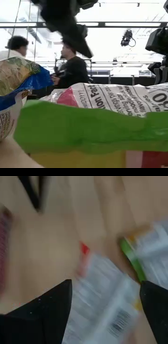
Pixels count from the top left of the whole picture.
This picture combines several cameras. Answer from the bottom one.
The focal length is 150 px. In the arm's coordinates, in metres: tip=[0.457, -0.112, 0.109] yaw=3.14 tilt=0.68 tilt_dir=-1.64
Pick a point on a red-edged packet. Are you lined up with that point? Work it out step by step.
Red-edged packet: pixel (105, 309)
Where the gripper would land if lowered vertically: (98, 300)
Gap right in the image ≈ 0.008 m
Gap up in the image ≈ -0.012 m
Image right, in the arm's axes = (cos(yaw), sin(yaw)) = (cos(3.14), sin(3.14)) = (-1.000, 0.002)
Image up, in the arm's axes = (-sin(yaw), cos(yaw)) = (-0.002, -1.000)
Move = gap right · image right + gap up · image up = 0.008 · (-1.000, 0.002) + (-0.012) · (-0.002, -1.000) = (-0.008, 0.012) m
New position = tip + move = (0.457, -0.112) + (-0.008, 0.012) = (0.449, -0.100) m
Distance to move = √((-0.008)² + 0.012²) = 0.014 m
Lined up (within 0.02 m)? 0.014 < 0.02, so yes
